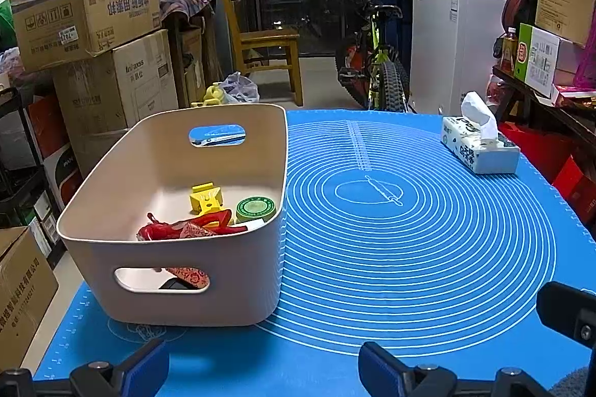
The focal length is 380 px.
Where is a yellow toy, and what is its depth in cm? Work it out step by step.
Pixel: (207, 197)
Edge pixels: (191, 202), (221, 195)
Span in the image = sqrt((221 - 191)^2 + (202 - 195)^2) = 31 px
True span ≈ 4.1 cm
Distance = focal length * true span / span in the image = 380 * 4.1 / 31 = 50.3 cm
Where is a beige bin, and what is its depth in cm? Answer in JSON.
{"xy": [150, 172], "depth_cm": 50.7}
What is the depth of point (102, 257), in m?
0.28
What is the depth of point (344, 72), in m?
1.32
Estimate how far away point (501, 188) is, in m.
0.51
